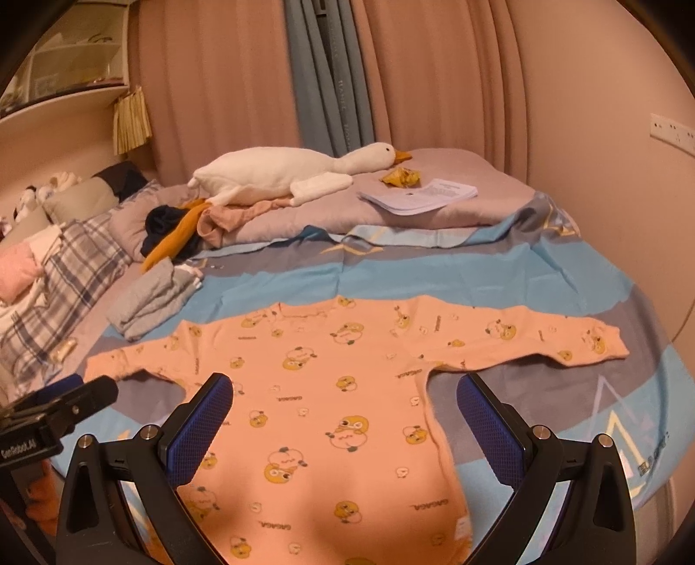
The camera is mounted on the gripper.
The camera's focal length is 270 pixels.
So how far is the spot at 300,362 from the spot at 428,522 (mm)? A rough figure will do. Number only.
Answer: 267
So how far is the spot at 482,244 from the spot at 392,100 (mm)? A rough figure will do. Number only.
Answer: 1040
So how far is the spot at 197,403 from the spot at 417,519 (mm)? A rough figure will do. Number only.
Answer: 228
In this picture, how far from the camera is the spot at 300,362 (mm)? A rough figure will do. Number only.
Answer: 369
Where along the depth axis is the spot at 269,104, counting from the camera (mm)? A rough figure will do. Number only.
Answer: 1136
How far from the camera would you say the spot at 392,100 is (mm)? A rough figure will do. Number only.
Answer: 1086
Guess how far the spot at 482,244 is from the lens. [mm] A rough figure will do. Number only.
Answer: 557
